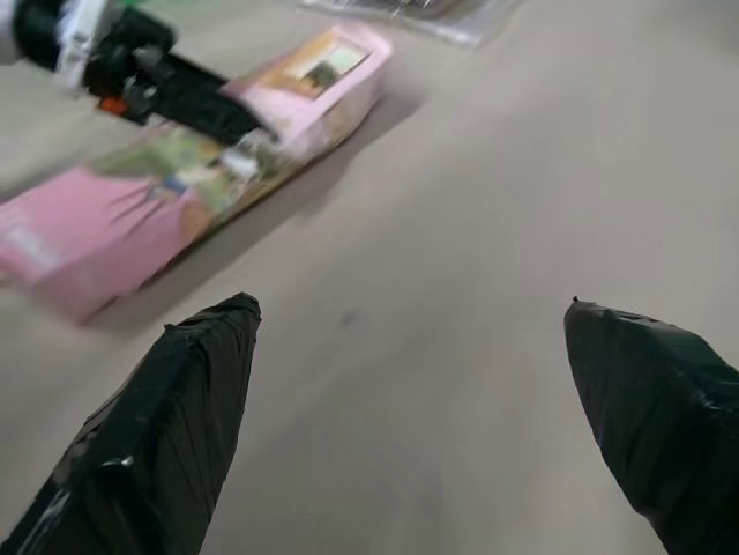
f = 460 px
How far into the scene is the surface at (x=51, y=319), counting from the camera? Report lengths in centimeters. ~25 cm.
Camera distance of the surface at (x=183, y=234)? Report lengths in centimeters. ~24 cm.
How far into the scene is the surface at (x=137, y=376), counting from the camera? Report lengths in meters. ~0.07 m.
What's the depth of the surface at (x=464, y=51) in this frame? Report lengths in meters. ~0.42 m.
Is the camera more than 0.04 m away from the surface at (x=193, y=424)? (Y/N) Y.
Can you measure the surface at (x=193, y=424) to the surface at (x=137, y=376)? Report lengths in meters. ~0.01 m.
